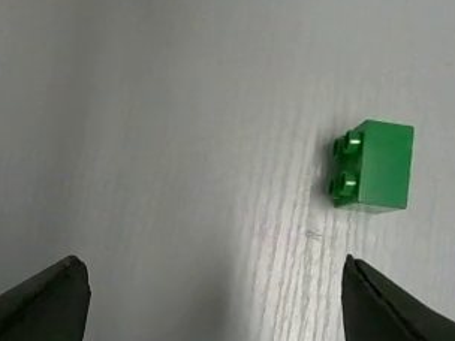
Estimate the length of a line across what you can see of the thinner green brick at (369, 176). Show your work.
Actual size ≈ 3.2 cm
Edges: (366, 208), (376, 122)
Size in the image = sqrt((376 - 366)^2 + (208 - 122)^2) = 87 px
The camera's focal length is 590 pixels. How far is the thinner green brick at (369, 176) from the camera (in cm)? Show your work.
Distance from the camera = focal length * actual size / size in the image = 590 * 3.2 / 87 = 21.7 cm
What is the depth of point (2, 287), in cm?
23.1
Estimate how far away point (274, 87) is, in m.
0.248
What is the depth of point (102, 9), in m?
0.243
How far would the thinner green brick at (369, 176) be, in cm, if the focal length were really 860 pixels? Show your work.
Distance from the camera = focal length * actual size / size in the image = 860 * 3.2 / 87 = 31.6 cm
